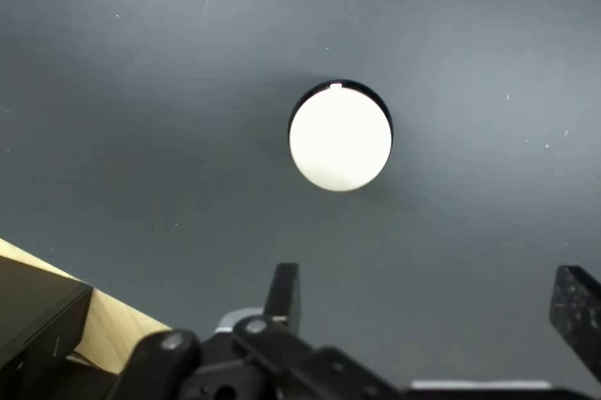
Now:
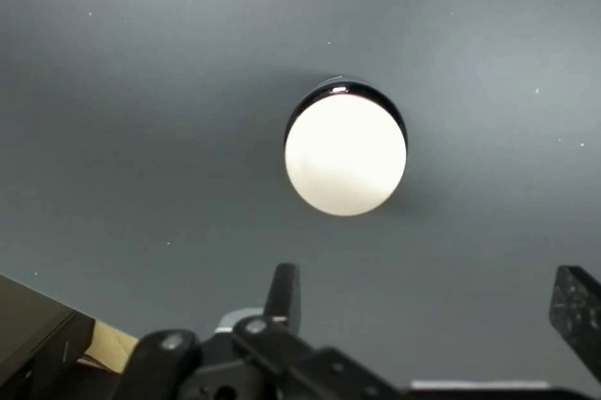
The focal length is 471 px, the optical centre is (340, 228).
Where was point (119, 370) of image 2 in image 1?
[110, 368]
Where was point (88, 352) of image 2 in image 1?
[78, 349]
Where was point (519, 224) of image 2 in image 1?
[492, 217]
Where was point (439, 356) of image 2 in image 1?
[419, 337]
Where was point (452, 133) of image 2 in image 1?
[434, 132]
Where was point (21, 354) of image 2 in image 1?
[14, 345]
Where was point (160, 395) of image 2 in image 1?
on the gripper
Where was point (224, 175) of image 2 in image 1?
[229, 164]
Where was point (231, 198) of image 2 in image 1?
[234, 185]
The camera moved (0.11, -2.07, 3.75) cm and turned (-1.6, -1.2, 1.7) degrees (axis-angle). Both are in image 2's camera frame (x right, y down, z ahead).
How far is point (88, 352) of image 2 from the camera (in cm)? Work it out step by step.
Match in image 1: (78, 349)
Lens distortion: small
Corrected for the turn = (78, 349) rotated by (1.6, 1.2, -1.7) degrees = (96, 341)
Parallax in y = 341 - 352 = -11 px
Pixels from centre = 341 - 228 = 113 px
Depth = (focal length * move down - pixels from centre * move ahead) / parallax = (471 * (-2.07) - 113 * 3.75) / (-11) = (-974.97 - 423.75) / (-11) = -1398.72 / (-11) = 127.2 cm
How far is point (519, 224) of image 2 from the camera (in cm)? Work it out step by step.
Match in image 1: (492, 217)
Lens distortion: small
Corrected for the turn = (492, 217) rotated by (1.6, 1.2, -1.7) degrees = (503, 199)
Parallax in y = 199 - 224 = -25 px
Pixels from centre = 199 - 228 = -29 px
Depth = (focal length * move down - pixels from centre * move ahead) / parallax = (471 * (-2.07) - (-29) * 3.75) / (-25) = (-974.97 - (-108.75)) / (-25) = -866.22 / (-25) = 34.6 cm
